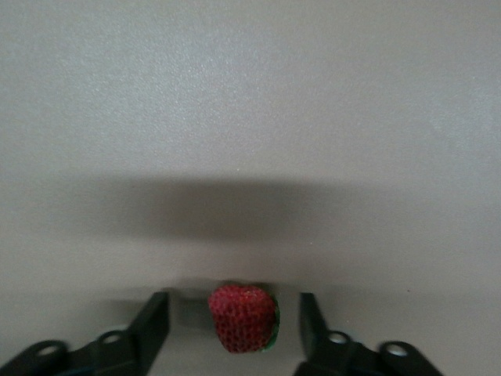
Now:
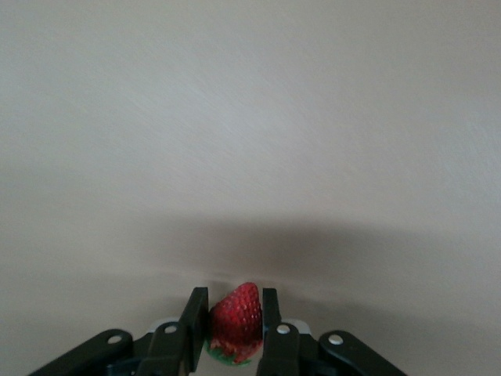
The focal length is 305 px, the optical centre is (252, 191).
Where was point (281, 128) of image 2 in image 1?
[375, 93]
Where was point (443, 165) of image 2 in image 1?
out of view
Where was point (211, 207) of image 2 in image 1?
[301, 188]
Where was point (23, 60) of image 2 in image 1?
[42, 10]
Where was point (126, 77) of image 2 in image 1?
[189, 32]
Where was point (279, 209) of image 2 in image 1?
[373, 184]
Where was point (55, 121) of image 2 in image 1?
[98, 94]
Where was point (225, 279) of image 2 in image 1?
[318, 265]
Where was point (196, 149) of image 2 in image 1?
[282, 121]
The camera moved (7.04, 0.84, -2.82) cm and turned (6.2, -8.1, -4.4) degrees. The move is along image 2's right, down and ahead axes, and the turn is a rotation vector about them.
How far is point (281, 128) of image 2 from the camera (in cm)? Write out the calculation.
Match in image 1: (375, 93)
Lens distortion: small
With the camera's turn undone = (375, 93) rotated by (-6.2, 8.1, 4.4) degrees = (431, 134)
Parallax in x = 431 - 281 = 150 px
Pixels from centre = 431 - 252 = 179 px
Depth = (focal length * move right - pixels from centre * move ahead) / parallax = (305 * 7.04 - 179 * (-2.82)) / 150 = (2147.2 - (-504.78)) / 150 = 2651.98 / 150 = 17.7 cm
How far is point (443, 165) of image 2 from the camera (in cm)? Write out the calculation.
Match in image 1: out of view, so can't triangulate
Depth ≈ 17.2 cm
